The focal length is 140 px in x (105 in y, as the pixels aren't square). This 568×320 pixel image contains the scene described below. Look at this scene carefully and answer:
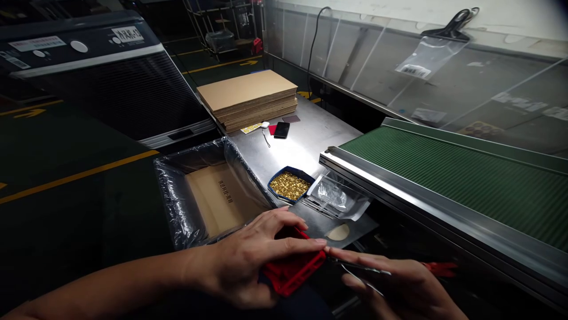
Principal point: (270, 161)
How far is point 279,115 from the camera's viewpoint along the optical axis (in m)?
0.898

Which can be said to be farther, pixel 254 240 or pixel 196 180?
pixel 196 180

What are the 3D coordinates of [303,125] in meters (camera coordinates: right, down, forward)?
(0.203, -0.293, 0.849)

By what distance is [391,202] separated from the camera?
1.288ft

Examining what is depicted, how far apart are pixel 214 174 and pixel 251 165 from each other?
0.266 metres

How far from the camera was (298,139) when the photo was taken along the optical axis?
0.803 meters

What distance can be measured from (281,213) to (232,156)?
53.1 centimetres

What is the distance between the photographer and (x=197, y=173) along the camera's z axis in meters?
0.836

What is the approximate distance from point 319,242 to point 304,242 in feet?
0.065

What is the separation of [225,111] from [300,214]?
73.1cm

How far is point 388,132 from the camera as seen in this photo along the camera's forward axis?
56.2 centimetres

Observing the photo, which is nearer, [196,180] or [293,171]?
[293,171]

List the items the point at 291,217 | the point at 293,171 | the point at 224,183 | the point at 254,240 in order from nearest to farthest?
1. the point at 254,240
2. the point at 291,217
3. the point at 293,171
4. the point at 224,183

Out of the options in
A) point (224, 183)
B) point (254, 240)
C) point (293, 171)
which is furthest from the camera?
point (224, 183)

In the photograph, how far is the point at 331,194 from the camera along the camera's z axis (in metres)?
0.590

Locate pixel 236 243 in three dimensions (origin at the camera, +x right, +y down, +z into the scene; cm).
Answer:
(-4.1, 13.3, 17.0)

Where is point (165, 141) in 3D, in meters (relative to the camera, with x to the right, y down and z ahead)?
(-0.871, -0.220, 1.160)

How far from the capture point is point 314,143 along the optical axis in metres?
0.785

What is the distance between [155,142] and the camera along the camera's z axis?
3.700 ft

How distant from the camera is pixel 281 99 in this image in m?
0.802

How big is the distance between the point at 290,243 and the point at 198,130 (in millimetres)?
1302

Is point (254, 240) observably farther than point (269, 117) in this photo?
No

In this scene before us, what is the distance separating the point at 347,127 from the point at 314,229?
2.420 ft
